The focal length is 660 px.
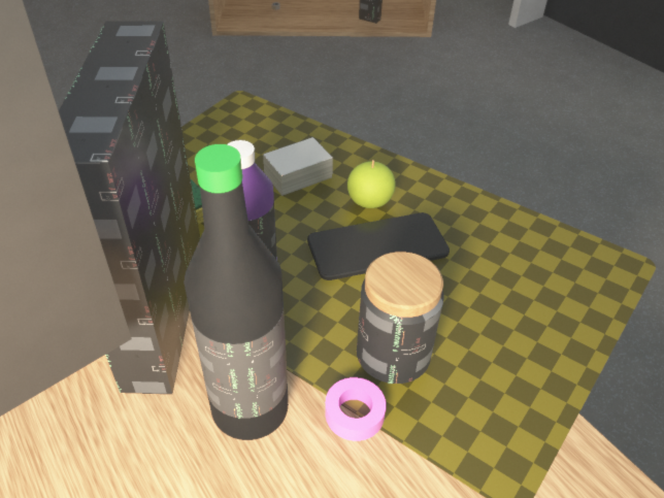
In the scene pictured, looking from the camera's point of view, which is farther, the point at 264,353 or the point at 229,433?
the point at 229,433

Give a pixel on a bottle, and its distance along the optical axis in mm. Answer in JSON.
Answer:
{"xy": [236, 305], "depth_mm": 476}

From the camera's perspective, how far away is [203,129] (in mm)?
958

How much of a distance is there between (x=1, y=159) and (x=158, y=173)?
224mm

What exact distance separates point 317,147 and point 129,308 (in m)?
0.404

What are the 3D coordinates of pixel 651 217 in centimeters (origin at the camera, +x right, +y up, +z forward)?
(85.3, 8.6, 182.7)

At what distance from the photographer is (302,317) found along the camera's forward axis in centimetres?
71.4

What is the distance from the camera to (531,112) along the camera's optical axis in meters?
2.172

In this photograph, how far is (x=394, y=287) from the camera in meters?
0.589

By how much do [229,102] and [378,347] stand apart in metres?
0.544

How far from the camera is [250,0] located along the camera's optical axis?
2706mm

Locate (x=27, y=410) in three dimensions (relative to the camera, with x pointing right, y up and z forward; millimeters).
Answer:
(-299, -159, 624)

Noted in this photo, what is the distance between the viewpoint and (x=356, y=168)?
0.820 m

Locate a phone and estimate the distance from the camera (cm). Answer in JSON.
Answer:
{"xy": [372, 242], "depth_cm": 78.5}

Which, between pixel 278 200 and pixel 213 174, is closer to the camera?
pixel 213 174

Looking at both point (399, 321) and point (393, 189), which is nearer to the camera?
point (399, 321)

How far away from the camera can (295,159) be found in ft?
2.801

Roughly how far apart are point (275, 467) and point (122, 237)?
10.09 inches

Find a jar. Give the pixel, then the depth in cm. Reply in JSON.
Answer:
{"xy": [399, 317], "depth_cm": 58.5}

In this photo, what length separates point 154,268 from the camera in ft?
1.839
